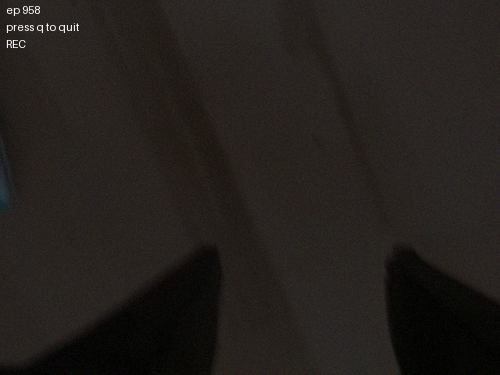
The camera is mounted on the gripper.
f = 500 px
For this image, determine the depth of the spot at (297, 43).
16.9 centimeters

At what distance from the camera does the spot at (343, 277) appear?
19.3 centimeters

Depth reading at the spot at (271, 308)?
19.5 centimeters

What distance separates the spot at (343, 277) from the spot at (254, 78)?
8.4 centimeters

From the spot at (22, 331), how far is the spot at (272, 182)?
11.3 centimeters

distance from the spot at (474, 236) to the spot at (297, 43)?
10.2 centimeters

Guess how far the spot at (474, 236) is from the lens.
19.2 centimeters

